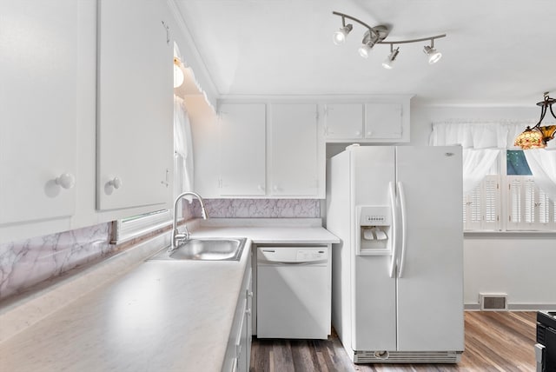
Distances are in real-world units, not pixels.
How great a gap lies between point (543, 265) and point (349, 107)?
9.24 feet

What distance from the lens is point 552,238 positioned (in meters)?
2.99

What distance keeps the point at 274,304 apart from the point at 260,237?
0.58 metres

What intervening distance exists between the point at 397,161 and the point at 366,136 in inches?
30.8

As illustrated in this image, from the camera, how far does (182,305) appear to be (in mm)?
952

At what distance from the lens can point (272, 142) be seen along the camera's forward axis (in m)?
2.74

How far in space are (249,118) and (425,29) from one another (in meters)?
1.65

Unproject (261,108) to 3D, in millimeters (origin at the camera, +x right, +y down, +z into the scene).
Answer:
(-165, -798, 2734)

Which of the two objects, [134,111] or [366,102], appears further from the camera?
[366,102]

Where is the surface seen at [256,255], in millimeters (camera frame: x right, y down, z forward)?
(-183, 593, 2287)

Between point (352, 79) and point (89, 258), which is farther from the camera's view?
point (352, 79)

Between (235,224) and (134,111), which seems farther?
(235,224)

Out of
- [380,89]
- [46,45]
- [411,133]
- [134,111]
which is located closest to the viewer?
[46,45]

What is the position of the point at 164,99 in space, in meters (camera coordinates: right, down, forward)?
(-0.49, -0.37, 1.15)

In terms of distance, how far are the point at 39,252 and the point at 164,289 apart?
17.2 inches

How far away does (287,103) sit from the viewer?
2742 mm

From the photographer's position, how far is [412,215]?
2.03 metres

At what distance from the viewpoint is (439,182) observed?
6.64 ft

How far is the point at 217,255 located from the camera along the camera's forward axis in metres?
2.10

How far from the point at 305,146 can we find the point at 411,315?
173 cm

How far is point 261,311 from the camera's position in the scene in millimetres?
2281

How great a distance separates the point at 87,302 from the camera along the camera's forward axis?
95cm

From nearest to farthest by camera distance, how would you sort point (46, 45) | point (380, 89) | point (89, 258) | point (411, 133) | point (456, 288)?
point (46, 45), point (89, 258), point (456, 288), point (380, 89), point (411, 133)
